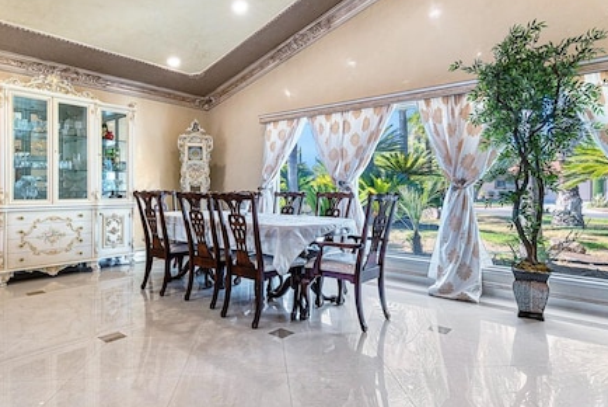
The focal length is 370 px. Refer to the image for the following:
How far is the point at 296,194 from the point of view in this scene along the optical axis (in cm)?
425

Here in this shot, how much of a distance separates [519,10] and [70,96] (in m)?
4.94

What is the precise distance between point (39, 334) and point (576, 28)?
4.90 meters

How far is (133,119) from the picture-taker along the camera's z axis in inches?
192

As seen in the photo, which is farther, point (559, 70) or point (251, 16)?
point (251, 16)

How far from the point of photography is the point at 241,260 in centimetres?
294

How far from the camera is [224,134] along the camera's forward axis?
6.01 meters

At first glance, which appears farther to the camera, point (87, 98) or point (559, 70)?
point (87, 98)

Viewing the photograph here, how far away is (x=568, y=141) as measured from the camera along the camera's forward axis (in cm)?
294

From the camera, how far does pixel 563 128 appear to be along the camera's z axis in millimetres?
2929

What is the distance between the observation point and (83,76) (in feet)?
15.6

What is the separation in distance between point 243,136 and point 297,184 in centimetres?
122

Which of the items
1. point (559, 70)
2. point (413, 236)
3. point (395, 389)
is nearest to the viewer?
point (395, 389)

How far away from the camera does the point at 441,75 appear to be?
12.5ft

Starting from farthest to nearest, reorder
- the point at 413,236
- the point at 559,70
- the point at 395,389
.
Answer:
1. the point at 413,236
2. the point at 559,70
3. the point at 395,389

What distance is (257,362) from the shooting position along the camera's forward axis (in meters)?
2.26

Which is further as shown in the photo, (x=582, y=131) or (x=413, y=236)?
(x=413, y=236)

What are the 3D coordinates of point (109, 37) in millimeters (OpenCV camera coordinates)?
(-2321, -1983, 4246)

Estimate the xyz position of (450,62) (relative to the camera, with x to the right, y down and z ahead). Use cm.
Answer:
(148, -144, 377)

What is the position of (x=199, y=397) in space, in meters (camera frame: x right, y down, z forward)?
(-0.53, 0.98, 1.87)

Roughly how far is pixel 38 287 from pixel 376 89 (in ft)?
14.1

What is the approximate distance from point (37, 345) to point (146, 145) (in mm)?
3636

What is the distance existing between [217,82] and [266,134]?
51.3 inches
